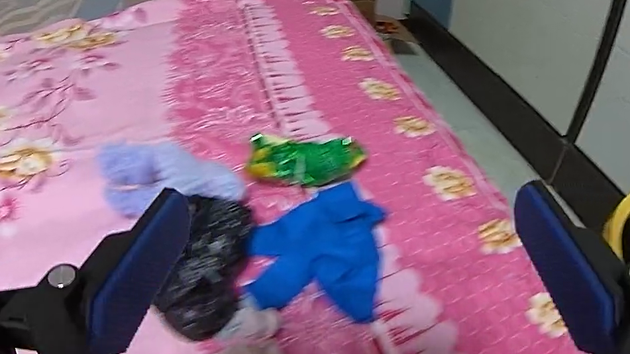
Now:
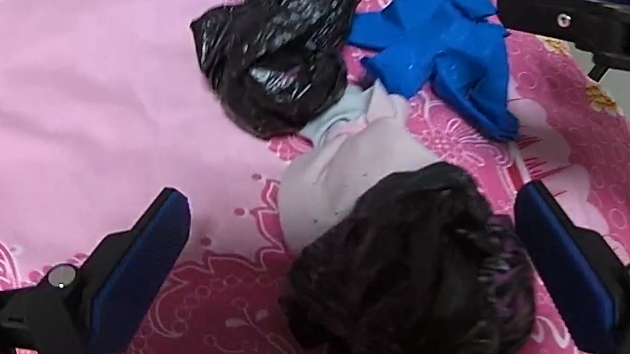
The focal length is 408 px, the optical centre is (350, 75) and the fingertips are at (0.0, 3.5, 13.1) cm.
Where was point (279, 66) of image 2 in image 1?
[186, 305]
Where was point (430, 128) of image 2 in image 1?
[310, 318]
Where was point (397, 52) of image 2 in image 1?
[283, 263]
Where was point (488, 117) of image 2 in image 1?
[352, 305]
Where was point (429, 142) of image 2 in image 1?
[305, 332]
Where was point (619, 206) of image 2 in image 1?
[492, 346]
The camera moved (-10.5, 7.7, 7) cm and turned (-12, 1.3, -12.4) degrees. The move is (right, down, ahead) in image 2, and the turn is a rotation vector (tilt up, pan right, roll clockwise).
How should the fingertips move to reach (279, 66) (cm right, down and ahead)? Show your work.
In image 1: (186, 305)
Lens distortion: too large to triangulate
Depth by eye: about 16.3 cm
Right of the camera = (x - centre x) * depth / focal length = (279 - 350) * 16.3 / 408 = -2.8 cm
Down from the camera = (y - centre y) * depth / focal length = (66 - 75) * 16.3 / 408 = -0.4 cm
From the fingertips = (right, down, depth) - fingertips = (-2.8, -0.4, 16.3) - (0.0, 3.5, 13.1) = (-2.8, -3.9, 3.2) cm
Between the fingers? no
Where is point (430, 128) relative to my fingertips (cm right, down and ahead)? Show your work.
In image 1: (310, 318)
Lens distortion: too large to triangulate
Depth by eye: about 20.3 cm
Right of the camera = (x - centre x) * depth / focal length = (430 - 350) * 20.3 / 408 = 4.0 cm
Down from the camera = (y - centre y) * depth / focal length = (128 - 75) * 20.3 / 408 = 2.6 cm
From the fingertips = (right, down, depth) - fingertips = (4.0, 2.6, 20.3) - (0.0, 3.5, 13.1) = (4.0, -0.9, 7.2) cm
Between the fingers? no
